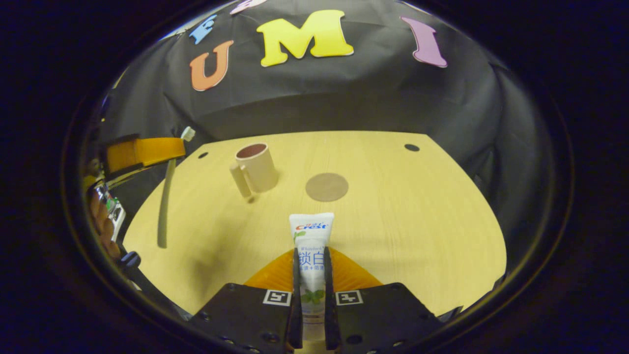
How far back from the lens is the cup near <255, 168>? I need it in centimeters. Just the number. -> 29.7
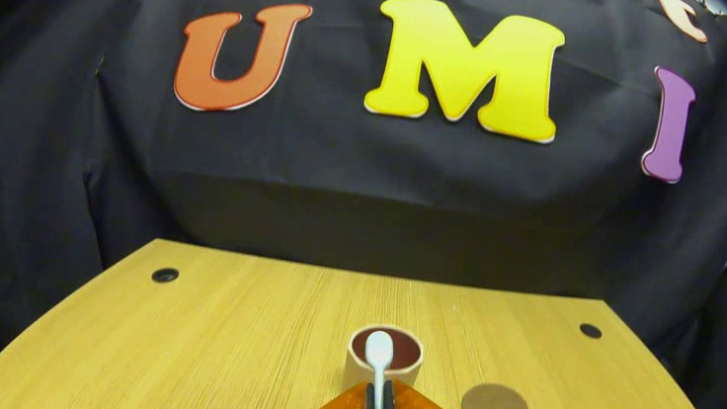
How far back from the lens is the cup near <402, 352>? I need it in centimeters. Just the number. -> 26.6
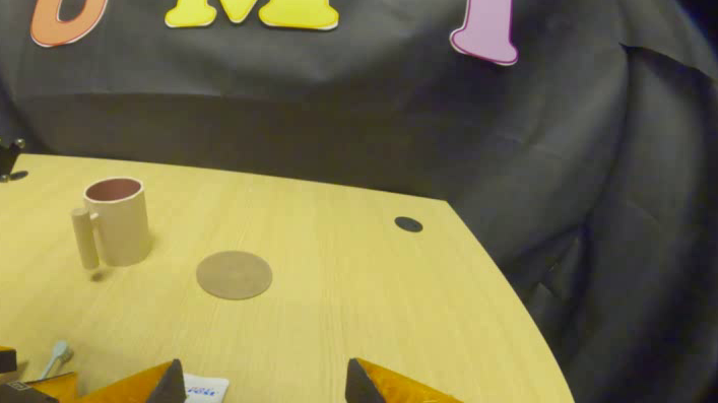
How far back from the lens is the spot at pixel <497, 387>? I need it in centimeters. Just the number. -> 27.5
